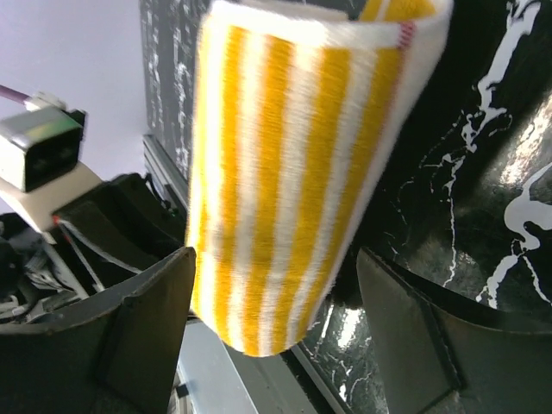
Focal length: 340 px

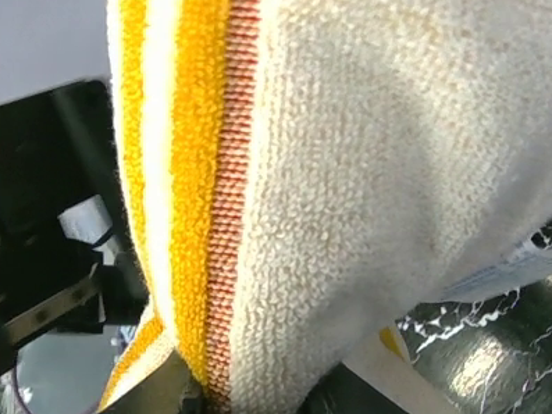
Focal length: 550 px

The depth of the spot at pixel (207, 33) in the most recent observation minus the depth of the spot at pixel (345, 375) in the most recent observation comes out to -0.023 m.
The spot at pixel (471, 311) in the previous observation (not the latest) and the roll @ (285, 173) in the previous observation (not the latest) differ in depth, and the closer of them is the spot at pixel (471, 311) in the previous observation (not the latest).
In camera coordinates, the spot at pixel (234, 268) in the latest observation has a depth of 0.082 m.
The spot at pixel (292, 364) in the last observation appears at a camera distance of 0.086 m.
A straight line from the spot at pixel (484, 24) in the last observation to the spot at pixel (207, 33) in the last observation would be 0.038 m long.
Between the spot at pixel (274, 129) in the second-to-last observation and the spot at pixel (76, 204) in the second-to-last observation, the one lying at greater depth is the spot at pixel (76, 204) in the second-to-last observation.
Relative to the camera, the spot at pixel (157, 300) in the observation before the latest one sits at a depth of 0.103 m.
